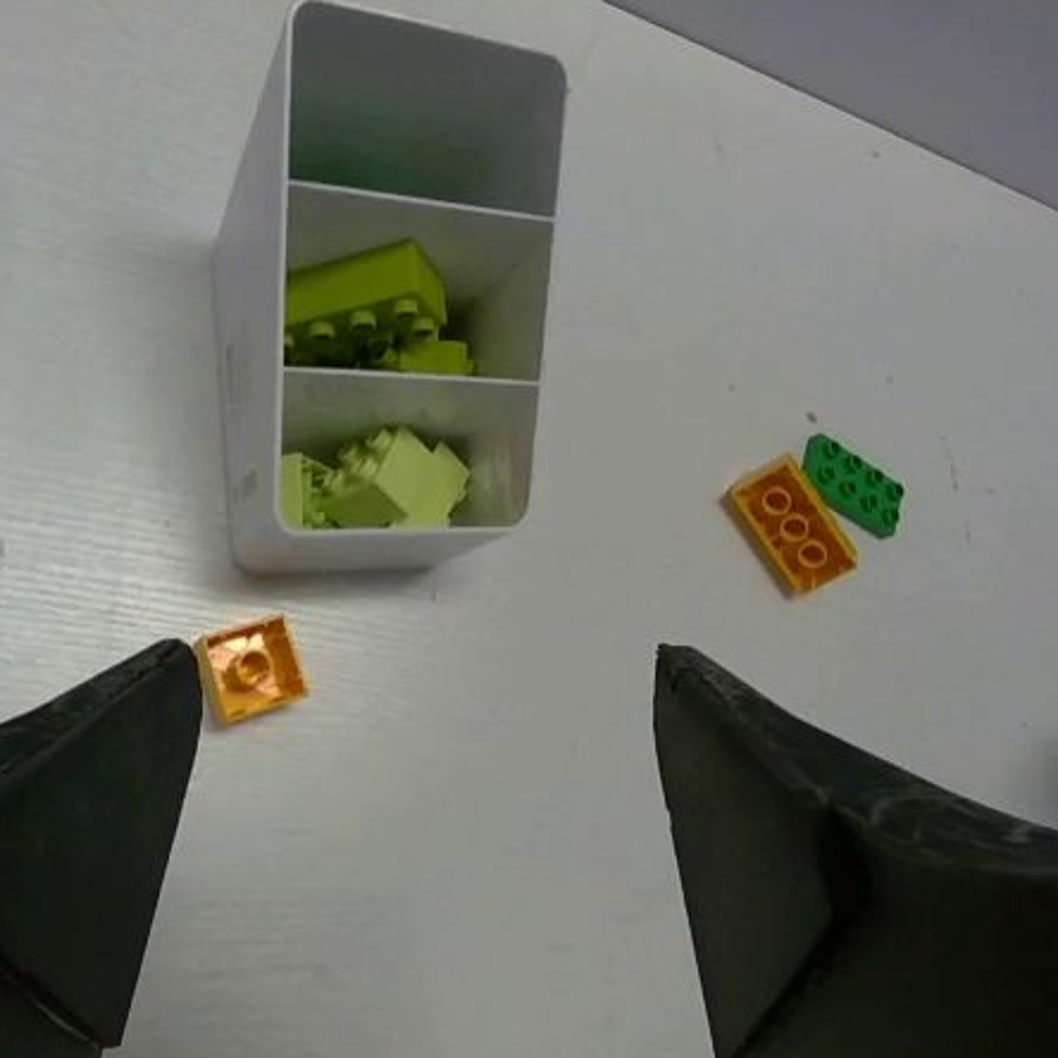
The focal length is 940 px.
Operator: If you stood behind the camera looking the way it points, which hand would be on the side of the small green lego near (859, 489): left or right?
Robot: Right
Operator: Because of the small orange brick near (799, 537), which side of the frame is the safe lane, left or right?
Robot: Left
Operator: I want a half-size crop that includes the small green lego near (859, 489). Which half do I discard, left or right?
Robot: Left
